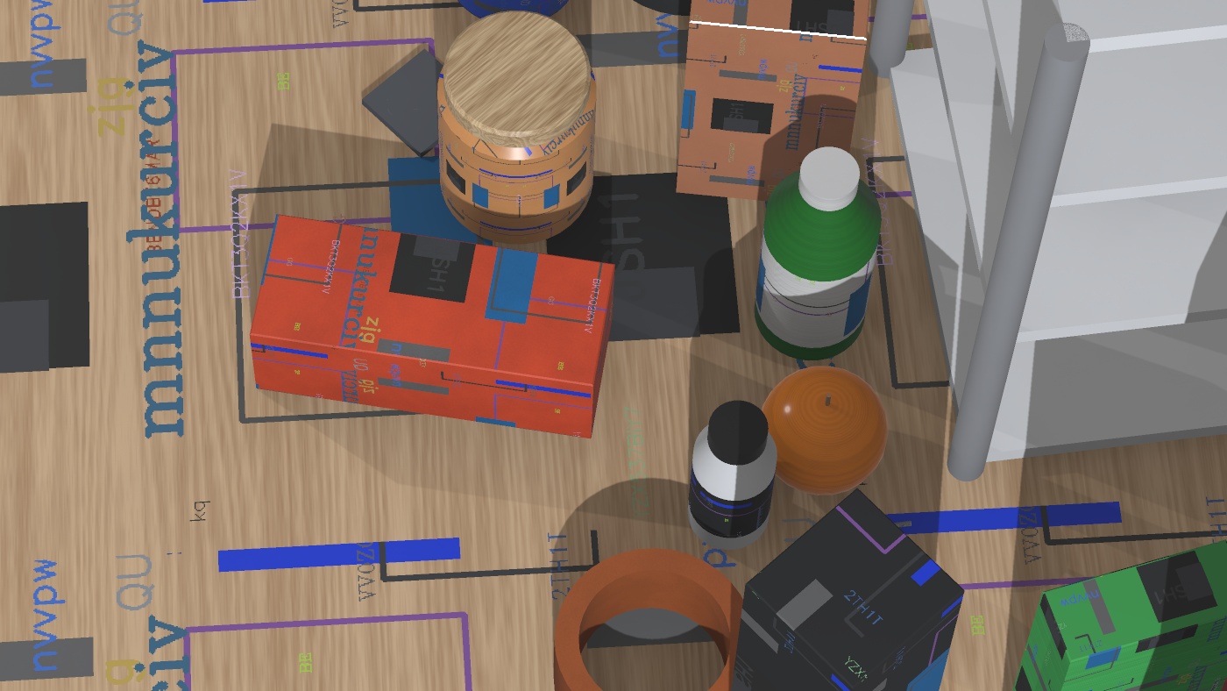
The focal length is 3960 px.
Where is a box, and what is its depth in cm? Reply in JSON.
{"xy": [432, 325], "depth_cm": 204.2}
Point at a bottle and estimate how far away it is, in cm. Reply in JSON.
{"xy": [732, 477], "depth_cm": 198.8}
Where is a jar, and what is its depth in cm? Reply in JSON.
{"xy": [516, 127], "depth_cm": 203.5}
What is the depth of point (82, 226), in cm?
213.5
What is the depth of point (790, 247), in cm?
201.6
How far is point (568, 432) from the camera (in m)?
2.081
